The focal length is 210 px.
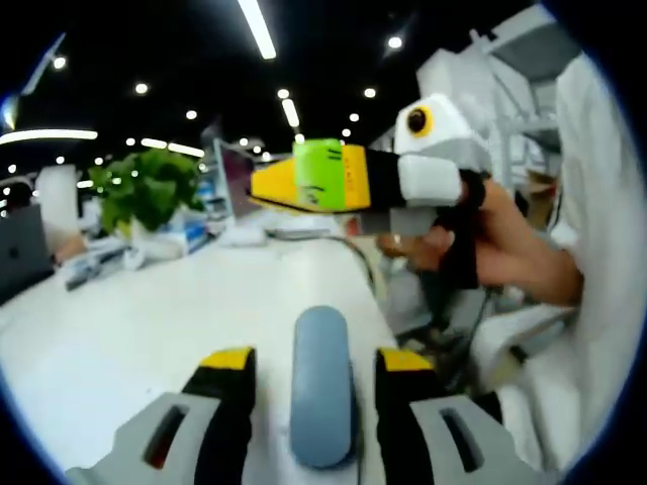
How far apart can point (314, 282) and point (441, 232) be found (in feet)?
0.53

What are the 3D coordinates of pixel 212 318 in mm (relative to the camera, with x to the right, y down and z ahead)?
(-103, 65, 178)

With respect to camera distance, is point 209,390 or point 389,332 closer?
point 209,390

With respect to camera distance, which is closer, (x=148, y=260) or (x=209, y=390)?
(x=209, y=390)

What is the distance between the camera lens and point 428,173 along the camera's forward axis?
3.39 inches

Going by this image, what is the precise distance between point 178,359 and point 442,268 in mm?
218

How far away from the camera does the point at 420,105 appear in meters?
0.13

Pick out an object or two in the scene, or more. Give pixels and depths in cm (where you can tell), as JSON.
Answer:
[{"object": "plant", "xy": [147, 191], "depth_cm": 32.0}, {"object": "punch", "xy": [321, 389], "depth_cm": 6.6}, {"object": "white table", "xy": [121, 323]}]

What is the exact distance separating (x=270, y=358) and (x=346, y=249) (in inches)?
10.85

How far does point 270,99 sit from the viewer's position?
3.34 m

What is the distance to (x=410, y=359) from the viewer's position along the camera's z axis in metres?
0.09

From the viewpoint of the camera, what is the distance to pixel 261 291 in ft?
0.77

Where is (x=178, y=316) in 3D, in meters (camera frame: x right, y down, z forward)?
(-0.145, 0.067, 0.176)

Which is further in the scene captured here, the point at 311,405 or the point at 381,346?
the point at 381,346

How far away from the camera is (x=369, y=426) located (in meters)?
0.08

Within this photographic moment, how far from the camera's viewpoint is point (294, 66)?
2.34m

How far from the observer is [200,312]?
187 millimetres

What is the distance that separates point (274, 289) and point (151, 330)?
0.15 m
